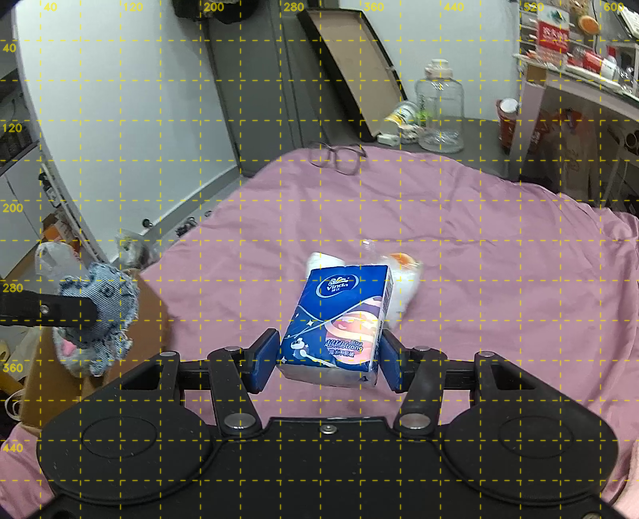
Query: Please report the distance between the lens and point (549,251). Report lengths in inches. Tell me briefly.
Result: Estimated at 13 inches.
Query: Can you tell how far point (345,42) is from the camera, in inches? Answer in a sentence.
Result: Its depth is about 28 inches.
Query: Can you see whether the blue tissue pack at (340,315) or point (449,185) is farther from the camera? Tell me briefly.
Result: Probably point (449,185).
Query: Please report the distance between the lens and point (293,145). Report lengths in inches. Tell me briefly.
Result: Approximately 54 inches.
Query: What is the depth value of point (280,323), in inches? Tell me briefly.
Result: Somewhere near 13 inches.
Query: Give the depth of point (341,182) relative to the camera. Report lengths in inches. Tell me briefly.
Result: Looks like 20 inches.
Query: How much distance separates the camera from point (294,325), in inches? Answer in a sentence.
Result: It's 6 inches away.
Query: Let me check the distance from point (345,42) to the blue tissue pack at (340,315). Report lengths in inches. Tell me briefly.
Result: Estimated: 35 inches.
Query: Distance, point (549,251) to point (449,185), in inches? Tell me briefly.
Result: Looks like 8 inches.
